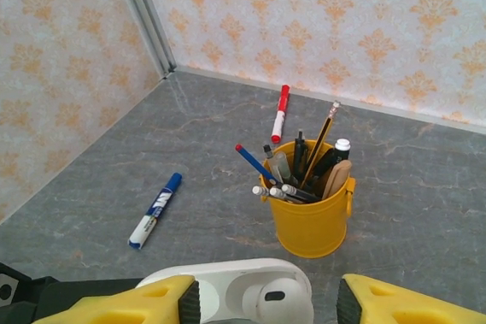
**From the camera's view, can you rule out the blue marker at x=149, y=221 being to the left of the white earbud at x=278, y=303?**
No

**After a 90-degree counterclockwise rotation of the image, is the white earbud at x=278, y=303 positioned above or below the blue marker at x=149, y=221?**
Above

